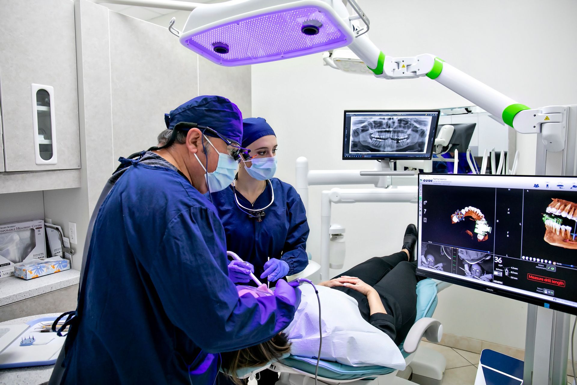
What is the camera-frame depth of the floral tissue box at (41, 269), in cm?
195.9
